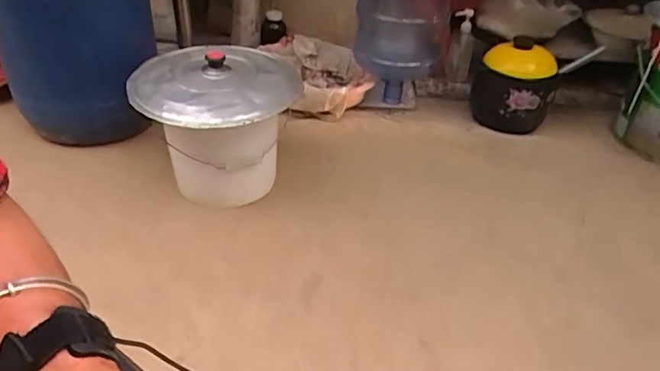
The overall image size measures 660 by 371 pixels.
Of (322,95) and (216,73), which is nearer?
(216,73)

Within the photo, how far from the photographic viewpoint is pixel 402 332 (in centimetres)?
100.5

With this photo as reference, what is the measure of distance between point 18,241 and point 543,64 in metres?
1.38

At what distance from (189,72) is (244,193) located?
276 mm

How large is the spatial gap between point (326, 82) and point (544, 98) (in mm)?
617

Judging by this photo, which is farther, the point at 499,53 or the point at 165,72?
the point at 499,53

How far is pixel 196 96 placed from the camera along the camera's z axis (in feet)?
3.45

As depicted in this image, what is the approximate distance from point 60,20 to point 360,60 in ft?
2.60

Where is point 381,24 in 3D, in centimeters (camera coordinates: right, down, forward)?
(15.8, -49.3, 163.7)

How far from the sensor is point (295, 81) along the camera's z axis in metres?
1.16

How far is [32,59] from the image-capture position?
3.958 ft

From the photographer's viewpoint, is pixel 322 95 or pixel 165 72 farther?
pixel 322 95

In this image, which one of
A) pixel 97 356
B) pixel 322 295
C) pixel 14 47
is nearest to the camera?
pixel 97 356

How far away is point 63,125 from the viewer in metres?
1.33

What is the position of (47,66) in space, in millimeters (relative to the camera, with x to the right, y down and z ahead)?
(-636, -268, 1204)

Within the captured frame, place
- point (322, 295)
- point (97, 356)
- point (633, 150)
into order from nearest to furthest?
point (97, 356)
point (322, 295)
point (633, 150)

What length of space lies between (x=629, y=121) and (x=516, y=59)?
34.5 cm

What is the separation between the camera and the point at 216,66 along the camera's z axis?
1.13 meters

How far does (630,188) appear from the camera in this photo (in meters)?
1.32

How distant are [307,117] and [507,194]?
0.60m

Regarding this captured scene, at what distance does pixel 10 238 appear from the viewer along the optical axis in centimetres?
30.0

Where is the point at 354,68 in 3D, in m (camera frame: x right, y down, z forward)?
(0.074, -0.358, 1.632)

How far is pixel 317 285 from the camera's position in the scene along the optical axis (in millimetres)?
1072
